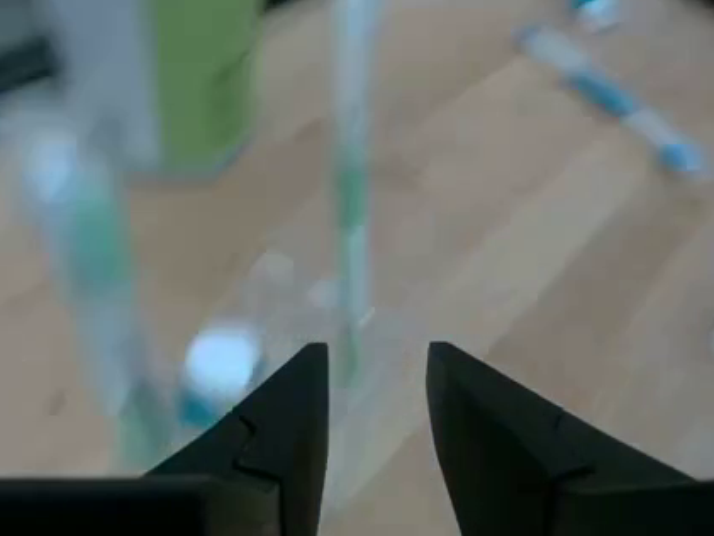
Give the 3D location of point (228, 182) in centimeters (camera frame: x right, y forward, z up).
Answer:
(-8.0, 33.5, 5.3)

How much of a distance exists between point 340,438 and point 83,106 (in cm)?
21.8

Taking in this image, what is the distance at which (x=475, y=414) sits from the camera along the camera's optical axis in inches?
3.21

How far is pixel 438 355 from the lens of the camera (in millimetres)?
100

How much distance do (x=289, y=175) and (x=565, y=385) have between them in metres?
0.204

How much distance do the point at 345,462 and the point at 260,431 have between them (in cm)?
20.5

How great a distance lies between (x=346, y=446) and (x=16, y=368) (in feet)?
0.532

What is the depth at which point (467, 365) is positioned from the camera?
0.312 ft

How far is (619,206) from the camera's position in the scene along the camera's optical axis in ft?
1.291

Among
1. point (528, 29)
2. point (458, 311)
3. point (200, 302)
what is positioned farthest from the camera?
point (528, 29)

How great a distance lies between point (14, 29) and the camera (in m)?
0.373

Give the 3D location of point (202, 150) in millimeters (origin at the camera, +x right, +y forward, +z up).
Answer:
(-89, 310, 68)

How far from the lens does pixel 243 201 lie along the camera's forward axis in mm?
331

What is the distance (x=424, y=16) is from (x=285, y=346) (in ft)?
1.087

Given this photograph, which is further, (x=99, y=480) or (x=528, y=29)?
(x=528, y=29)

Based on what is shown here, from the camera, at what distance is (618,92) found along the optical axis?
1.523 ft

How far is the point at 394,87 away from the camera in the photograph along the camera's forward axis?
41.5 cm

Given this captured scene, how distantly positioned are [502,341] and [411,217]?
94 millimetres

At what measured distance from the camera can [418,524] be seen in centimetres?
25.3

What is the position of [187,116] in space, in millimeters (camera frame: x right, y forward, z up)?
(-90, 284, 80)

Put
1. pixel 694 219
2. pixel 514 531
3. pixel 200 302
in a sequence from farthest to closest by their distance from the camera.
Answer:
pixel 694 219
pixel 200 302
pixel 514 531

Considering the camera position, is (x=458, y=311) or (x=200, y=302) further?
(x=458, y=311)

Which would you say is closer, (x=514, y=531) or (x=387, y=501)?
(x=514, y=531)
